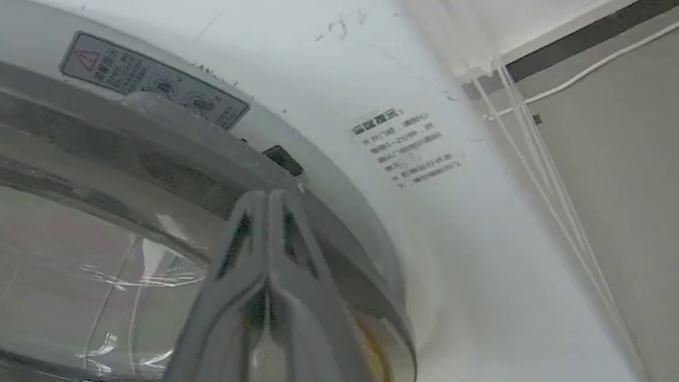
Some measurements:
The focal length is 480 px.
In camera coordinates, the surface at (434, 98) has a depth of 18 centimeters.
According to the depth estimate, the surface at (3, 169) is 13 centimeters from the camera.
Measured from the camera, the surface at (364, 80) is 18 centimeters away.
